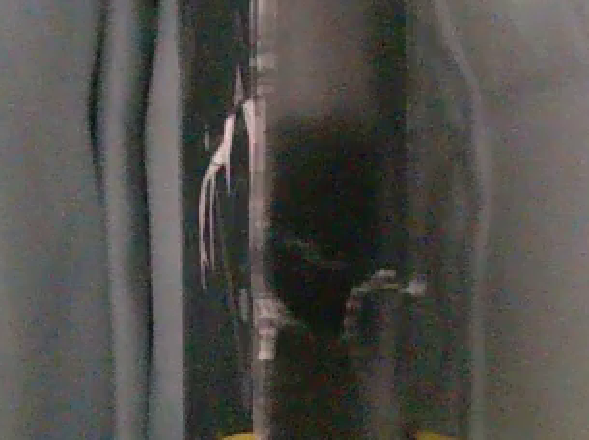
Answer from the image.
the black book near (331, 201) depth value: 0.064 metres
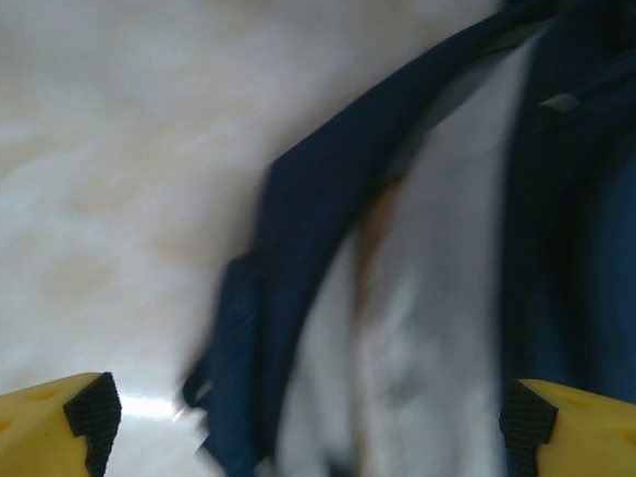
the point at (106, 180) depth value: 0.179 metres
